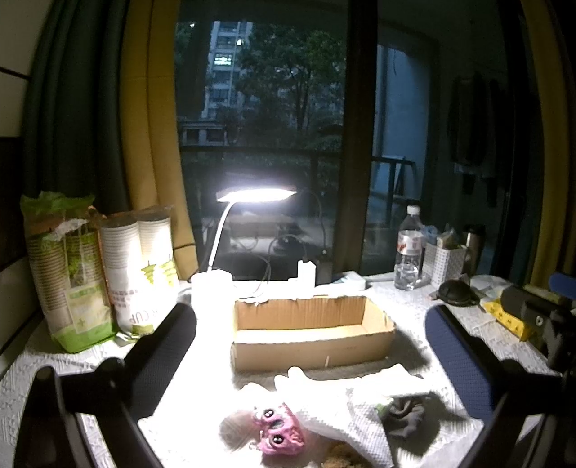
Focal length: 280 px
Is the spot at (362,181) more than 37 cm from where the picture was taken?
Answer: Yes
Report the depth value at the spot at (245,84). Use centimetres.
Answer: Maybe 65.8 cm.
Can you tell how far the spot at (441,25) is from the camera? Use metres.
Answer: Roughly 0.727 m from the viewpoint.
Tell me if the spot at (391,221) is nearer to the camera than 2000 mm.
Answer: Yes
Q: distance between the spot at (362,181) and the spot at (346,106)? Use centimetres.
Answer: My estimate is 22.6 cm.
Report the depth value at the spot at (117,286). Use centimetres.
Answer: 39.6 cm.
